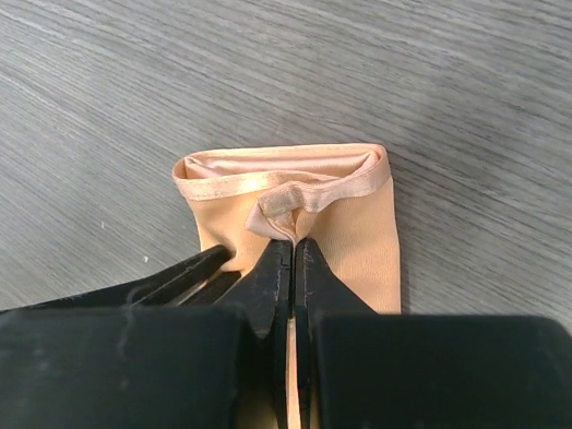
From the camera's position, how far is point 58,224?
263mm

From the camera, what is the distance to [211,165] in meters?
0.18

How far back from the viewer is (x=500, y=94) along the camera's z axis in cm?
12.8

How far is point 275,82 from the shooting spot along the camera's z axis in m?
0.17

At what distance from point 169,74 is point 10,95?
12.6cm

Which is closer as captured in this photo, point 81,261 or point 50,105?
point 50,105

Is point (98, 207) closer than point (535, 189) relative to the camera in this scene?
No

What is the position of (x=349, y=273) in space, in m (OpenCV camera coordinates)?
(0.024, 0.022, 0.158)

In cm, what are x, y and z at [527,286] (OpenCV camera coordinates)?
(8.1, 2.4, 14.0)

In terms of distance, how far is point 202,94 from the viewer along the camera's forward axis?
184mm

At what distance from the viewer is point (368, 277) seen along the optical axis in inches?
6.23

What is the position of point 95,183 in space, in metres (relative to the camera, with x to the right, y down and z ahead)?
(-0.103, -0.017, 0.236)

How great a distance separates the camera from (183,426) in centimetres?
3.1

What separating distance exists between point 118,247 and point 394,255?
6.16 inches

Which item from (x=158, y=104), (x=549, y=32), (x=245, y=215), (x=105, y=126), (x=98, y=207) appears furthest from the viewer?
(x=98, y=207)

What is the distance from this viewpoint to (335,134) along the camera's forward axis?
159 mm

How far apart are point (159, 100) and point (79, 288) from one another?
140mm

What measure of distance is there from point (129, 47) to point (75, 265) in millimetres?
139

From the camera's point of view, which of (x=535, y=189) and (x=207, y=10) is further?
(x=207, y=10)

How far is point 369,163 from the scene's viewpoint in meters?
0.14

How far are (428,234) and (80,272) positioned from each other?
21.1 centimetres

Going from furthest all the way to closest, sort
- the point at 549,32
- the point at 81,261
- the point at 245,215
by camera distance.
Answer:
the point at 81,261 → the point at 245,215 → the point at 549,32

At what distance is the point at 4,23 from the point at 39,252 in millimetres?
138
